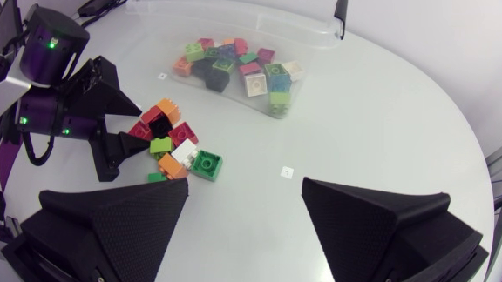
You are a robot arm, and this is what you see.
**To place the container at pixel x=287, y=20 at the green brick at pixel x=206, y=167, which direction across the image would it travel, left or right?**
left

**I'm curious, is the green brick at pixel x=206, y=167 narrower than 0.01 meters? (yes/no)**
no

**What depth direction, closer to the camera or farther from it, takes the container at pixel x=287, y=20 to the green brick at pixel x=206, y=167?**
farther

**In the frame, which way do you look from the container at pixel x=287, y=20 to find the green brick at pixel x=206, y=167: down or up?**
down

